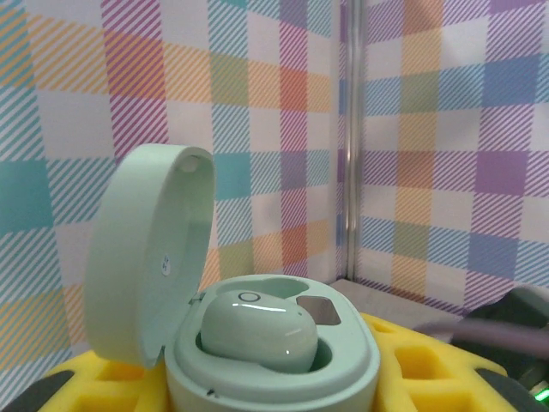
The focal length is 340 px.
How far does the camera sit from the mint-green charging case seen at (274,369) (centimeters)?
6 cm
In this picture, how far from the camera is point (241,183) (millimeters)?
667 mm
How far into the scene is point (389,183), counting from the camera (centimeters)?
85 cm
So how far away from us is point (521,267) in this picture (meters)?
0.67 m
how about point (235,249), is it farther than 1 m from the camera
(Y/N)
N
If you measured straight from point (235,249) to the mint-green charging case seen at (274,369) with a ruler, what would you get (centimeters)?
62 cm
